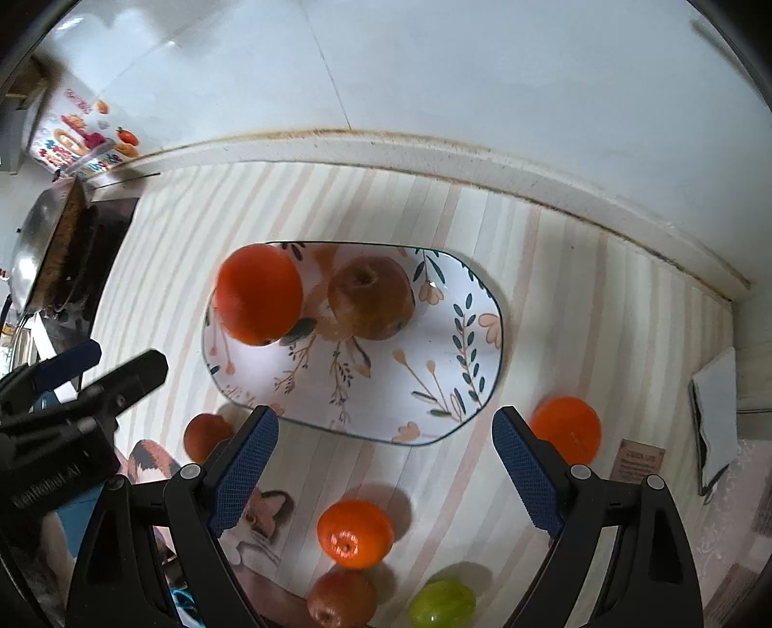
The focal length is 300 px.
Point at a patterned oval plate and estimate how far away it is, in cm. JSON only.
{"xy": [411, 387], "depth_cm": 24.3}
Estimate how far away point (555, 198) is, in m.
0.249
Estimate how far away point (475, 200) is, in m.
0.277
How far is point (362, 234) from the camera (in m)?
0.290
